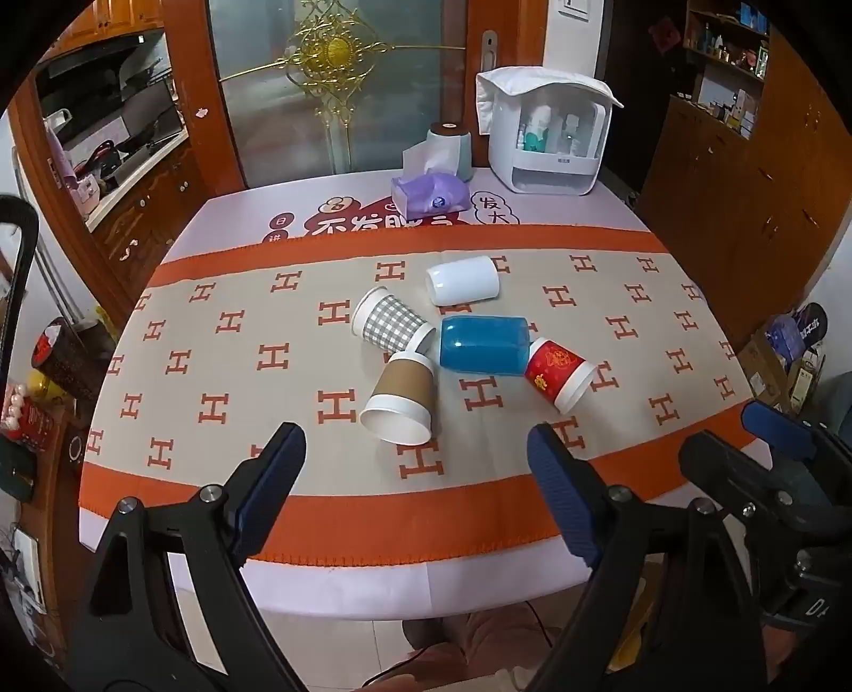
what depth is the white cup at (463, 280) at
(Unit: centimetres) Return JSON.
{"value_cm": 44.2}
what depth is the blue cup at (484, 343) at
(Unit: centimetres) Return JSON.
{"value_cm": 37.1}
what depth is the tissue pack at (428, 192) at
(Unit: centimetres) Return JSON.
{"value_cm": 58.9}
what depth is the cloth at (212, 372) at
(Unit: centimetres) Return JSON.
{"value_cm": 40.0}
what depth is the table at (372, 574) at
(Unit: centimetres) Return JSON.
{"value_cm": 26.1}
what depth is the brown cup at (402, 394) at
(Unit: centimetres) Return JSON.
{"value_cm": 31.9}
